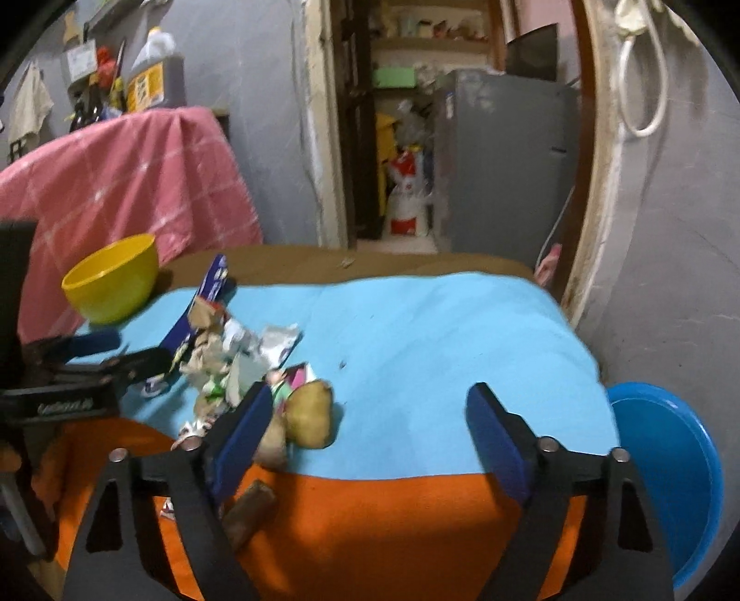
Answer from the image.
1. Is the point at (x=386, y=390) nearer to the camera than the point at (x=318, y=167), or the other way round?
The point at (x=386, y=390).
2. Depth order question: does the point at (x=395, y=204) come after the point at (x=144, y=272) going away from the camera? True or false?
True.
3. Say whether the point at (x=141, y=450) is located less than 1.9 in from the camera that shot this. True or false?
False.
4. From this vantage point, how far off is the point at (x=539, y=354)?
5.2 in.
